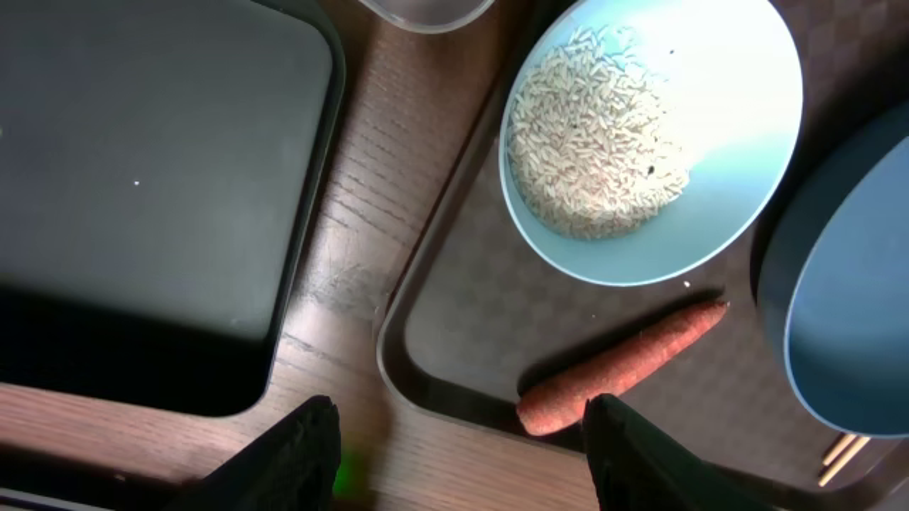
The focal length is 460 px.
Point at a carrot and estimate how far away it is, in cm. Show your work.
Pixel: (611, 374)
Endpoints: (521, 421), (721, 317)
Apparent size = √((721 - 521)² + (421 - 317)²) = 225 px
Real size ≈ 12.6 cm
Distance from the camera = focal length × real size / apparent size = 460 × 12.6 / 225 = 25.8 cm
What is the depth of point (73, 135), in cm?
19.4
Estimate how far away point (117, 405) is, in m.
0.252
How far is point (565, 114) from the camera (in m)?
0.200
